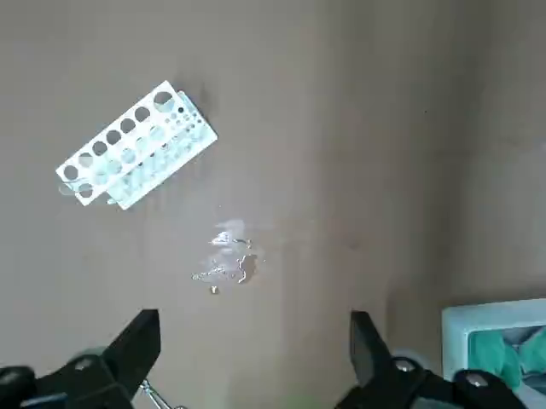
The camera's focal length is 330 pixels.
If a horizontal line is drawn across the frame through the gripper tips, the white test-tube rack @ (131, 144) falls above it.
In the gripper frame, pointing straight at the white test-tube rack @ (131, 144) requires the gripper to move up.
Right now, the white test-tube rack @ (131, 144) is 0.419 m from the gripper tips.
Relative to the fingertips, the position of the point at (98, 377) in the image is lower.
